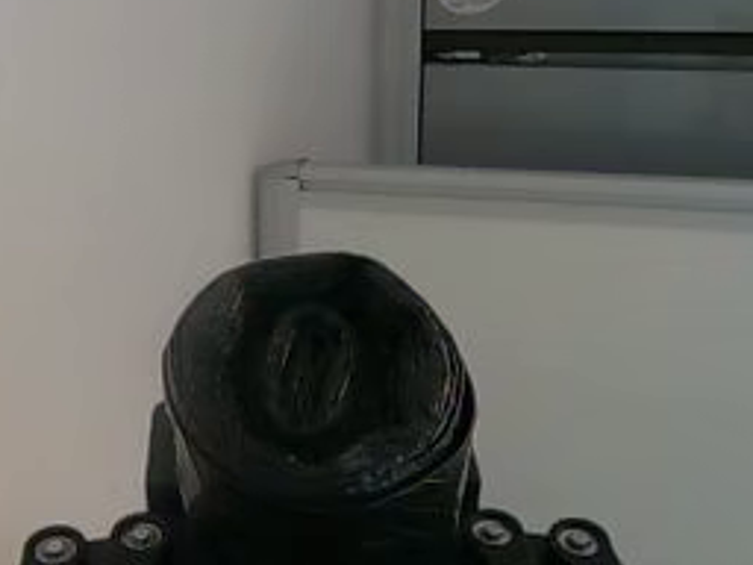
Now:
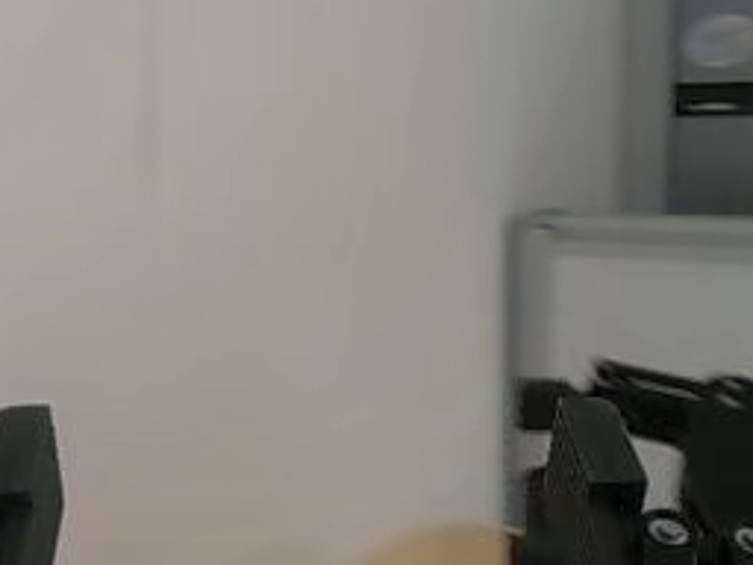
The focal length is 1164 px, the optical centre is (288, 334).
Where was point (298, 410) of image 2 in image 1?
[21, 376]
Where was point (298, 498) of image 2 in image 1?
[24, 473]
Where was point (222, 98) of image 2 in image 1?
out of view
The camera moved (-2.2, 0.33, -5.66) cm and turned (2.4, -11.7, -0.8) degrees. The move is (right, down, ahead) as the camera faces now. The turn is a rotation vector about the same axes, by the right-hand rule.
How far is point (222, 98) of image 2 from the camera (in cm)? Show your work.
Same point in image 1: out of view, so can't triangulate
Depth by eye ≈ 63.4 cm
